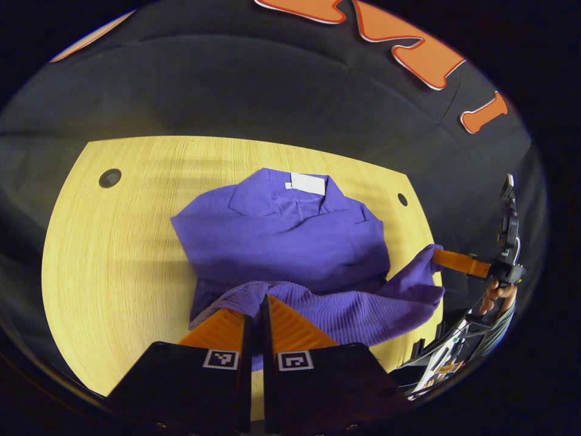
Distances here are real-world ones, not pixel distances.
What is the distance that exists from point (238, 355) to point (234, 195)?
0.343 m

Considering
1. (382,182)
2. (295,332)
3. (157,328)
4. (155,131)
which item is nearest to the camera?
(295,332)

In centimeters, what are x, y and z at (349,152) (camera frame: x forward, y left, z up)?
(54.7, -18.8, 22.6)

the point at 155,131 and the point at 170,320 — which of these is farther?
the point at 155,131

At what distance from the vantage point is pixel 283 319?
4.29 inches

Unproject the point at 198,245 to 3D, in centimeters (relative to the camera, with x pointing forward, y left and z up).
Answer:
(30.3, 15.8, -5.4)

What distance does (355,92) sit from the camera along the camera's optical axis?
0.284 m

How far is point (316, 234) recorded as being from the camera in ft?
1.316

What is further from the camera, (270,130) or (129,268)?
(270,130)

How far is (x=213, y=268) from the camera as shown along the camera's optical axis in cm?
29.6

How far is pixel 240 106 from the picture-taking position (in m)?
0.319

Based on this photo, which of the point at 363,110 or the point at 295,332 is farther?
the point at 363,110

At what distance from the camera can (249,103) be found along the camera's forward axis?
1.032 feet

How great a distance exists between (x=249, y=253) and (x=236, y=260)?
0.027 meters

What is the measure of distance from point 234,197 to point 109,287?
0.321 m

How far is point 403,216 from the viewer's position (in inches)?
23.24

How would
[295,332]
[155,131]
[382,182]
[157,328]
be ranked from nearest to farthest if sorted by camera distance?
[295,332] < [157,328] < [155,131] < [382,182]

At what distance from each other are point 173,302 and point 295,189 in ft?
1.195

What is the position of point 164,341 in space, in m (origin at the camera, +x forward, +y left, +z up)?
(0.210, 0.201, -0.240)

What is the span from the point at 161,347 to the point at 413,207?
0.819m

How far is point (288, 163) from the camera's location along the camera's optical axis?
1.557 feet

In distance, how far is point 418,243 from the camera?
0.574 m

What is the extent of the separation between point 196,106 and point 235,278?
0.382 meters
